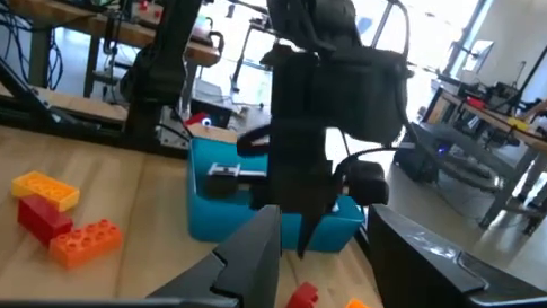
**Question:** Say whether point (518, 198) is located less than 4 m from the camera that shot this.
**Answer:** Yes.

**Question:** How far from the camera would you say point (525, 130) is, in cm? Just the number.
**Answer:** 285.4

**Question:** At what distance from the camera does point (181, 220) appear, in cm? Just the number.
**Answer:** 51.3

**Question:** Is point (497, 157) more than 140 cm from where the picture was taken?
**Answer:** Yes.

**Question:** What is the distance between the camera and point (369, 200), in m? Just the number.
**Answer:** 0.357

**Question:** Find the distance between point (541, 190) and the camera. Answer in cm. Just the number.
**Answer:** 303.2

